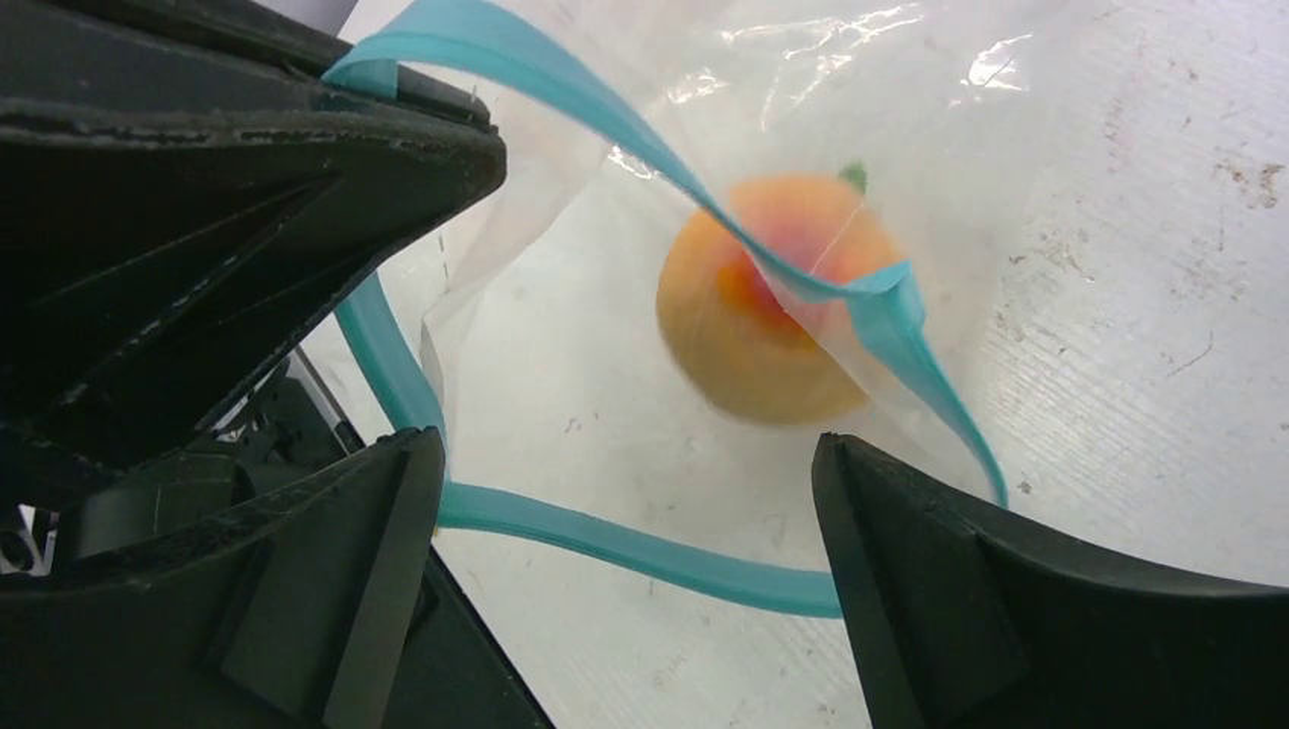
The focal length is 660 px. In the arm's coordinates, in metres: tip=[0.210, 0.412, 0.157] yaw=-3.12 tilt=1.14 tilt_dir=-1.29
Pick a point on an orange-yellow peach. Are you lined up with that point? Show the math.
Orange-yellow peach: pixel (754, 363)
Going straight down, the gripper lands at: (803, 469)
Error right in the image ≈ -0.020 m
Error up in the image ≈ 0.046 m
Image right, in the arm's axes = (cos(yaw), sin(yaw)) = (cos(-3.12), sin(-3.12)) = (-1.000, -0.022)
Image up, in the arm's axes = (-sin(yaw), cos(yaw)) = (0.022, -1.000)
Move = error right × image right + error up × image up = -0.020 × (-1.000, -0.022) + 0.046 × (0.022, -1.000) = (0.021, -0.046) m
New position = tip + move = (0.210, 0.412) + (0.021, -0.046) = (0.231, 0.366) m
Distance to move = √(0.021² + (-0.046)²) = 0.051 m
Lined up (within 0.02 m)? 0.051 ≥ 0.02, so no
